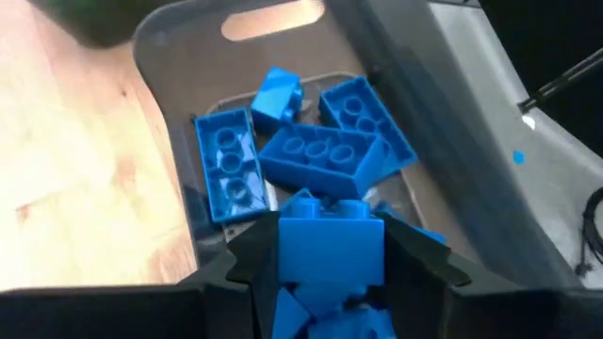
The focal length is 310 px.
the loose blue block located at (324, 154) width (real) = 3.8 cm.
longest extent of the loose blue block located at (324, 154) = 6.8 cm.
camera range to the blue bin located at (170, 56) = 15.6 cm.
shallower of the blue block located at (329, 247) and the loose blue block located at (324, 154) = The blue block.
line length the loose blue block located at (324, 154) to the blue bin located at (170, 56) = 9.4 cm.
